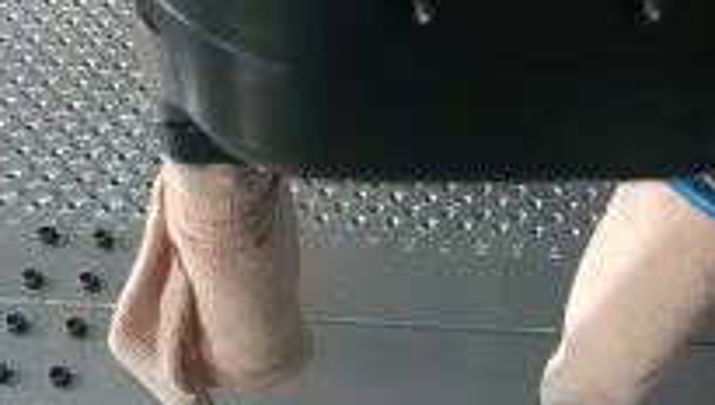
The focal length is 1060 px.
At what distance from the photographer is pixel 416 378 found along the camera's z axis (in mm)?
520

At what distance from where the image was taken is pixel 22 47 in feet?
2.28

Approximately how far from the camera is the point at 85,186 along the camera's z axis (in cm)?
61.1

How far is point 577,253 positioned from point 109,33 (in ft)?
1.11

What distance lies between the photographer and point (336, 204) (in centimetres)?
60.1

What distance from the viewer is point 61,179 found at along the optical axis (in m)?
0.61

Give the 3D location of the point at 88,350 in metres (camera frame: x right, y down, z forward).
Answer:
(-0.135, 0.075, 0.532)

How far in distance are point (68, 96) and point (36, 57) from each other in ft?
0.15

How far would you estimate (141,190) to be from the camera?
0.61m

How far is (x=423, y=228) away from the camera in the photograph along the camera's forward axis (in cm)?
58.7

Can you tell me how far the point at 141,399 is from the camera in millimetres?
512

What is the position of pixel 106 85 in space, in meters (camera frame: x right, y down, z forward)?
(-0.156, -0.072, 0.670)

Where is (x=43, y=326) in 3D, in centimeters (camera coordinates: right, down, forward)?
(-16.0, 6.3, 54.2)

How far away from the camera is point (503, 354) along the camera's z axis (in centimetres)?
52.9
